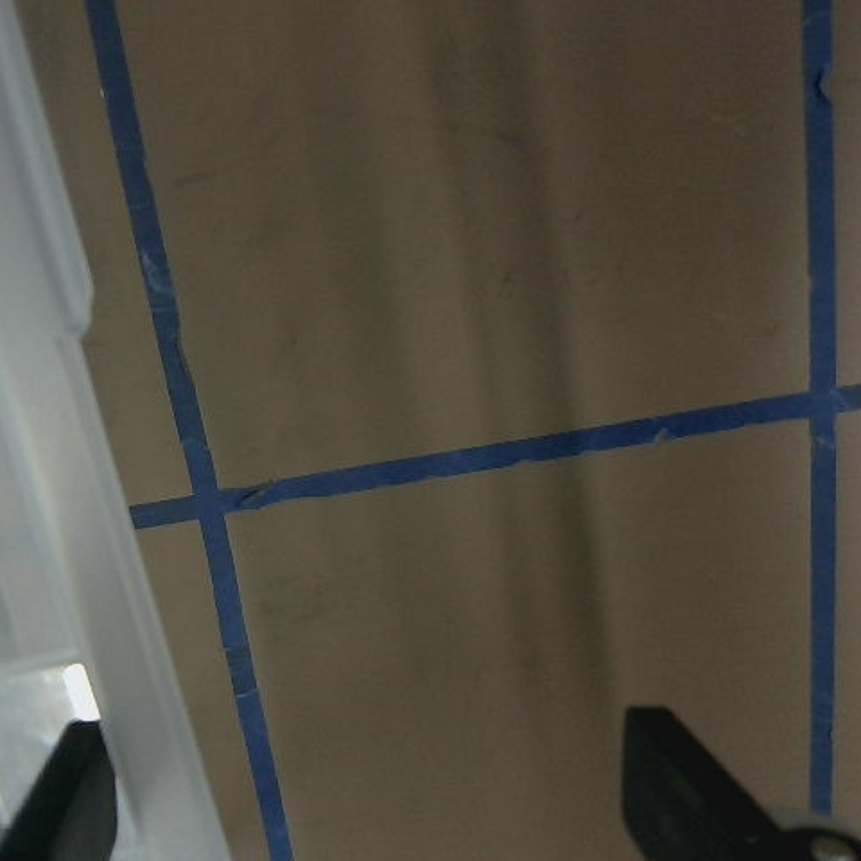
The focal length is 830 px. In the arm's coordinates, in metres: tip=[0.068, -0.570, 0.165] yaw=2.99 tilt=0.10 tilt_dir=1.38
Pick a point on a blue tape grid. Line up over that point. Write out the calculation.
Blue tape grid: pixel (820, 404)
Going straight down, the gripper lands at: (337, 498)
Gap right in the picture ≈ 0.184 m
Gap up in the picture ≈ 0.034 m
Picture right, in the arm's axes = (cos(yaw), sin(yaw)) = (cos(2.99), sin(2.99)) = (-0.989, 0.151)
Picture up, in the arm's axes = (-sin(yaw), cos(yaw)) = (-0.151, -0.989)
Move = gap right × picture right + gap up × picture up = 0.184 × (-0.989, 0.151) + 0.034 × (-0.151, -0.989) = (-0.187, -0.006) m
Target = tip + move = (0.068, -0.570) + (-0.187, -0.006) = (-0.119, -0.576) m
Distance to move = √((-0.187)² + (-0.006)²) = 0.187 m
Lined up before moving (within 0.02 m)? 0.187 ≥ 0.02, so no
